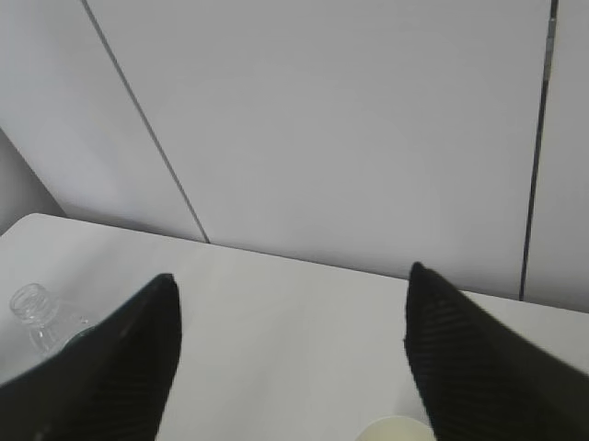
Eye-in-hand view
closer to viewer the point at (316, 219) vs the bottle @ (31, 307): The bottle @ (31, 307).
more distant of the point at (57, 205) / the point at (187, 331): The point at (57, 205).
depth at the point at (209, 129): 19.6 inches.
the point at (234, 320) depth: 21.4 inches.
